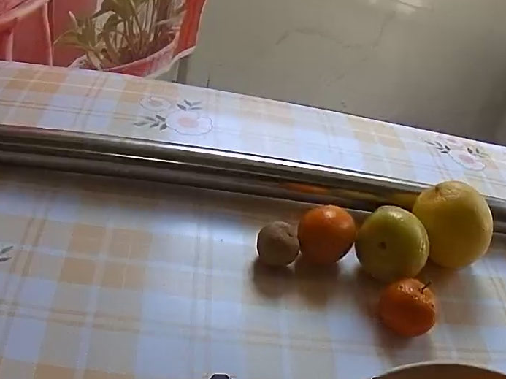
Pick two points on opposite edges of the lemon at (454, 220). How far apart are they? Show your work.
True size ≈ 5.7 cm
Edges: (441, 183), (470, 264)
Apparent size = sqrt((470 - 441)^2 + (264 - 183)^2) = 86 px
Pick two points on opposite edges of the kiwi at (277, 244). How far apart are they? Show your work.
True size ≈ 2.7 cm
Edges: (277, 220), (277, 267)
Apparent size = 267 - 220 = 47 px
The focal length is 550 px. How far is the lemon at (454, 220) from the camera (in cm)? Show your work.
Depth = focal length * true size / apparent size = 550 * 5.7 / 86 = 36.5 cm
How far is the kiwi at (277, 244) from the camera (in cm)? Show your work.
Depth = focal length * true size / apparent size = 550 * 2.7 / 47 = 31.6 cm
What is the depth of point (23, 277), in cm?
27.1
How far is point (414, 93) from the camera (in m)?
1.52
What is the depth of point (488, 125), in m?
1.62
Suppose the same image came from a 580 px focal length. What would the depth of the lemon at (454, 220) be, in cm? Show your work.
Depth = focal length * true size / apparent size = 580 * 5.7 / 86 = 38.4 cm
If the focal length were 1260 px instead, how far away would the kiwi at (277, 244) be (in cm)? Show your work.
Depth = focal length * true size / apparent size = 1260 * 2.7 / 47 = 72.4 cm
